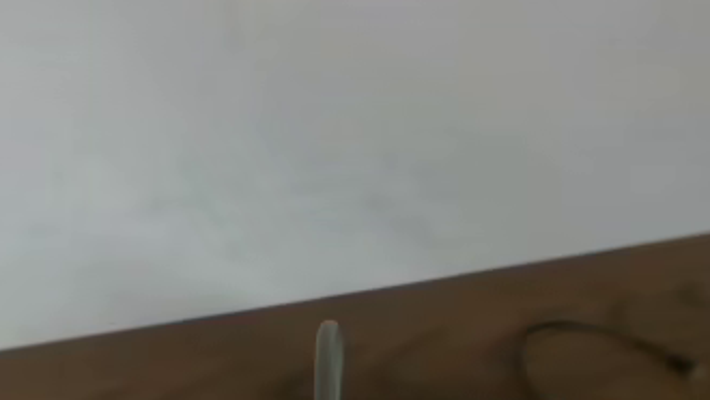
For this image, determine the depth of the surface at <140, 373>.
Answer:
629mm
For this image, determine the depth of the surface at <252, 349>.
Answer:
654mm
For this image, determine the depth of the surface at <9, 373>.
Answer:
620mm
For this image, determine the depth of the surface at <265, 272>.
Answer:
668mm
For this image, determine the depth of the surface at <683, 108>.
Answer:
684mm
